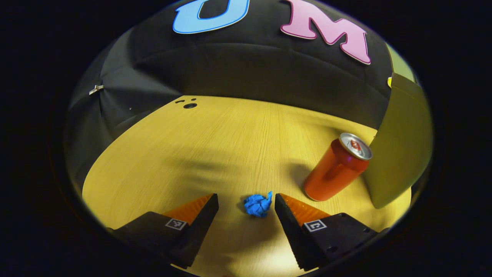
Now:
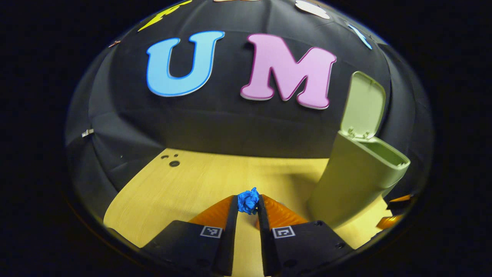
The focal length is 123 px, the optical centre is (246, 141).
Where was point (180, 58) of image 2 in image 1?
[213, 5]
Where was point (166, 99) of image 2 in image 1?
[192, 37]
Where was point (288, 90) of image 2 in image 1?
[330, 37]
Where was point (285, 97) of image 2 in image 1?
[329, 42]
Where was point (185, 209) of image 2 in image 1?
[191, 153]
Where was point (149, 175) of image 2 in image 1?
[156, 118]
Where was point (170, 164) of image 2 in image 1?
[184, 106]
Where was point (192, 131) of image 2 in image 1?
[218, 68]
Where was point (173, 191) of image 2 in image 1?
[181, 131]
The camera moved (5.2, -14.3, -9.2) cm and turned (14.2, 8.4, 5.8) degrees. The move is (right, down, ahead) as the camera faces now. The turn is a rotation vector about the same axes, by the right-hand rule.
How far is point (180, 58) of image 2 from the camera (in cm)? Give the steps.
In image 1: (213, 5)
Lens distortion: too large to triangulate
Estimated depth ≈ 31.4 cm
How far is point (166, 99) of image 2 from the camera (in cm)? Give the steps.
In image 1: (192, 37)
Lens distortion: too large to triangulate
Estimated depth ≈ 40.1 cm
